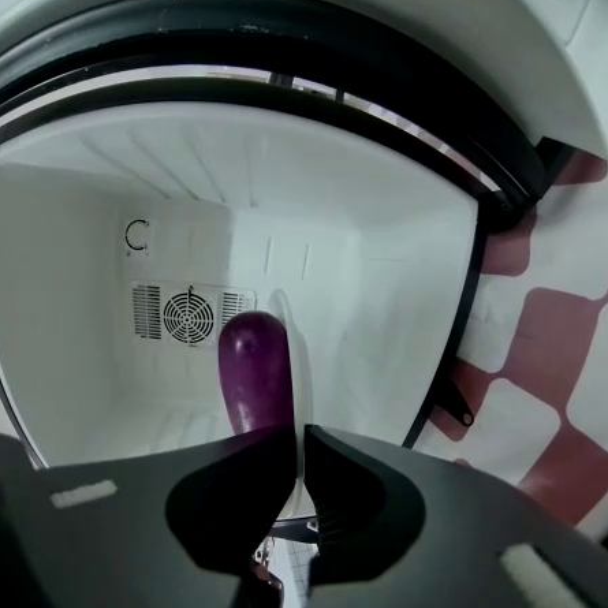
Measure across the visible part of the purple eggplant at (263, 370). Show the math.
Physical size ~ 4.3 cm
Edges: (218, 375), (291, 368)
Size in pixels = sqrt((291 - 218)**2 + (375 - 368)**2) = 73 px
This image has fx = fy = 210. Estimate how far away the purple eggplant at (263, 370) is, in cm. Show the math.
Depth = focal length * physical size / size in pixels = 210 * 4.3 / 73 = 12.4 cm
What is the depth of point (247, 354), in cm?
11.3
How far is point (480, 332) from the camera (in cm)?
17.2
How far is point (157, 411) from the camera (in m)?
0.313
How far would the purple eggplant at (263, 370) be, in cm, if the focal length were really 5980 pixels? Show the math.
Depth = focal length * physical size / size in pixels = 5980 * 4.3 / 73 = 352.2 cm
